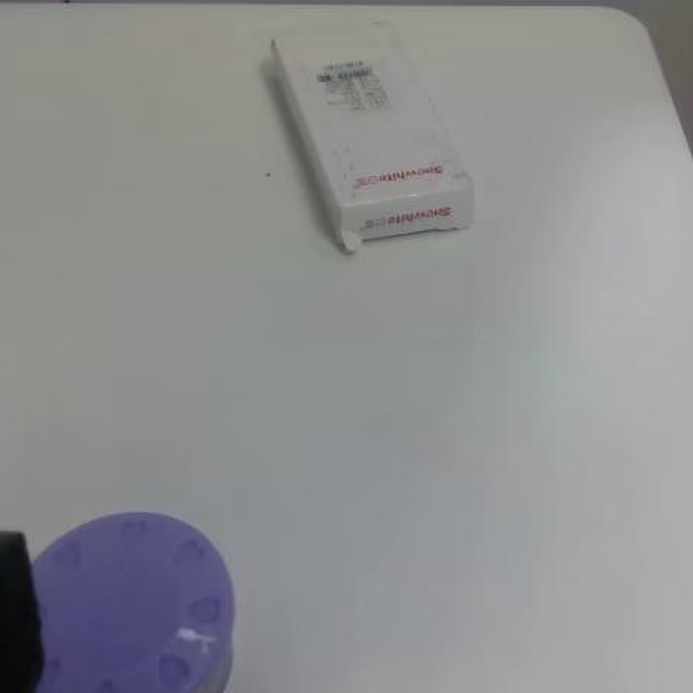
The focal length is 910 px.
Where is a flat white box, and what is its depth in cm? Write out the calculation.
Location: (371, 137)
Edges: (309, 155), (436, 109)
Apparent size = √((436 - 309)² + (155 - 109)²) = 135 px
Physical size ≈ 7.9 cm
Distance = focal length × physical size / apparent size = 910 × 7.9 / 135 = 53.3 cm
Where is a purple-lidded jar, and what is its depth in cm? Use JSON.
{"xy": [131, 614], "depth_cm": 31.3}
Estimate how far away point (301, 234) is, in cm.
49.9
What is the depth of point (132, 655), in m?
0.305
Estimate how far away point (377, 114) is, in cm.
51.6
